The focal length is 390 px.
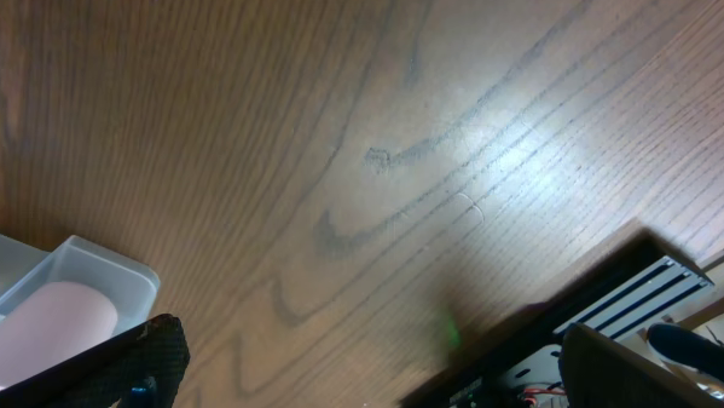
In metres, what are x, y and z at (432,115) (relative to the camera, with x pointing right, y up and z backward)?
(0.040, 0.050, -0.221)

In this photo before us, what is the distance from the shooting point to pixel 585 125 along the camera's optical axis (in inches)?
8.82

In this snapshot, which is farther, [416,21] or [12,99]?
[12,99]

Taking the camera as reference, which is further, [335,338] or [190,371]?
[190,371]

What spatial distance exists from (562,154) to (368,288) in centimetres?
16.8

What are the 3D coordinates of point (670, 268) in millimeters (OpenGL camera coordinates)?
(213, -44, -264)

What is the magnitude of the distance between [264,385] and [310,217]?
22.8 centimetres

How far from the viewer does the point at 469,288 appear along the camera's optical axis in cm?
30.8

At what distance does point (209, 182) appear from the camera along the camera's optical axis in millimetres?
248

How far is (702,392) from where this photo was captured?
62mm

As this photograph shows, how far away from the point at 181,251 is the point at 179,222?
2.7cm

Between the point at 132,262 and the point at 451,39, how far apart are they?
265mm

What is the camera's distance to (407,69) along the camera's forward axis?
0.675 feet

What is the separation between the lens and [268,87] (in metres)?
0.212

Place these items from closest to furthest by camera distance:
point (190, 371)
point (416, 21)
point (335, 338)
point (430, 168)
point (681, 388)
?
point (681, 388) → point (416, 21) → point (430, 168) → point (335, 338) → point (190, 371)

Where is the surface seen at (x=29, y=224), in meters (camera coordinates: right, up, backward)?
(-0.227, -0.014, -0.269)

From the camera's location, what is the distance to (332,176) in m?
0.245

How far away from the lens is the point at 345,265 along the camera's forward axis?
29.3 centimetres

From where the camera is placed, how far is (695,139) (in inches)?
9.05

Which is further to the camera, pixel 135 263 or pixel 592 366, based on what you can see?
pixel 135 263

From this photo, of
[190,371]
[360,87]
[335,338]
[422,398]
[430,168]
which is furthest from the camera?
[422,398]

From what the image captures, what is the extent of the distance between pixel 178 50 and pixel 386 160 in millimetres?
126

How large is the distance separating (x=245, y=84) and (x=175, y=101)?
4.1 centimetres
